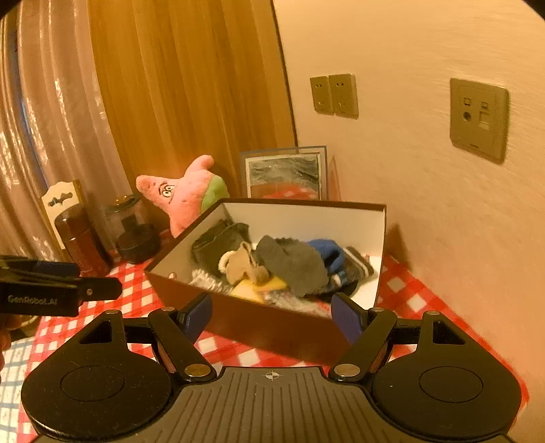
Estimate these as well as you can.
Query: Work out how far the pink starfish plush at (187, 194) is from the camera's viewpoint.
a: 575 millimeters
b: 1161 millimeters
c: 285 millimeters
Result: a: 575 millimeters
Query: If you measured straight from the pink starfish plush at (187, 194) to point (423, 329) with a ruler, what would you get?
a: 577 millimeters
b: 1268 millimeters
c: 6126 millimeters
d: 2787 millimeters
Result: a: 577 millimeters
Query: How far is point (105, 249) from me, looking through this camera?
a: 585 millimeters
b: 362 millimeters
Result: a: 585 millimeters
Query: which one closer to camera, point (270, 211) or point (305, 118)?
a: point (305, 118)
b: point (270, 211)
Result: b: point (270, 211)
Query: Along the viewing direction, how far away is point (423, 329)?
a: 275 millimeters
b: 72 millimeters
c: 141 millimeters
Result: b: 72 millimeters
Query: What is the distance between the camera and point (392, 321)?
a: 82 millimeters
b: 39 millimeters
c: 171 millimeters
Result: a: 82 millimeters
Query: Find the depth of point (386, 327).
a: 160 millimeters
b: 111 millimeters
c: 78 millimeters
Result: c: 78 millimeters
